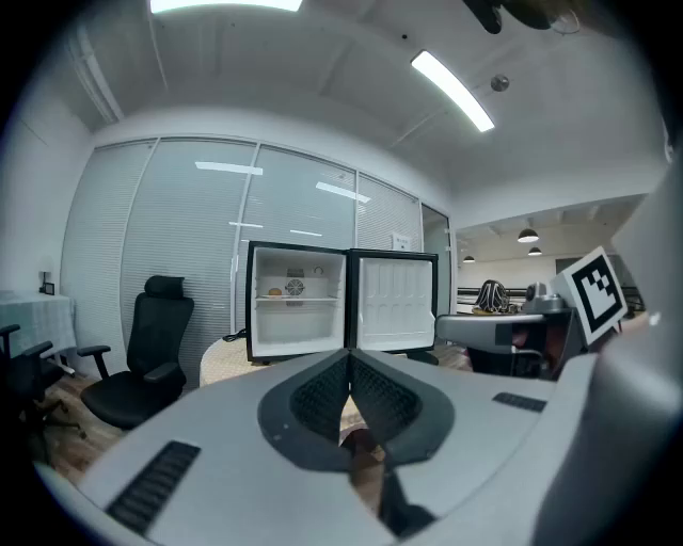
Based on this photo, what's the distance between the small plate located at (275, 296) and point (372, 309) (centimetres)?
39.9 cm
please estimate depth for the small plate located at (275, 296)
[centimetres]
61.3 cm
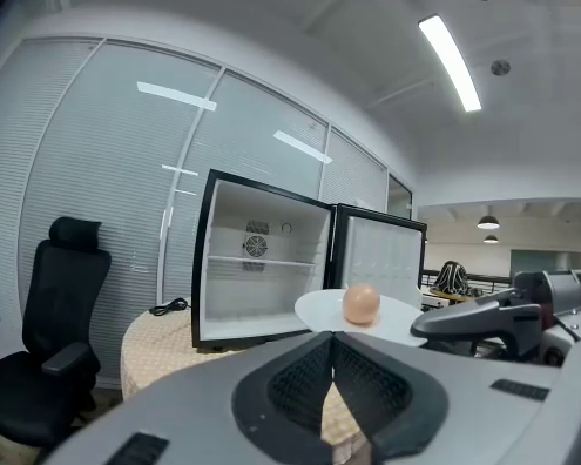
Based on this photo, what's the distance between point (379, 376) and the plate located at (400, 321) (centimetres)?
11.9 cm
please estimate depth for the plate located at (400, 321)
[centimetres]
14.5 cm
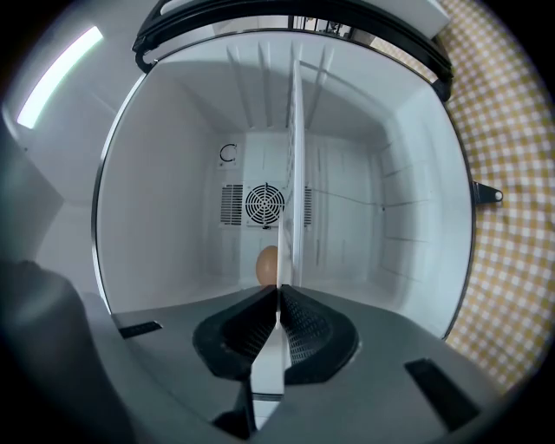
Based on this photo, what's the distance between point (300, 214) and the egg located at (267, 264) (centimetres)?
8.1 cm
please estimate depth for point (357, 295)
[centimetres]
21.4 cm
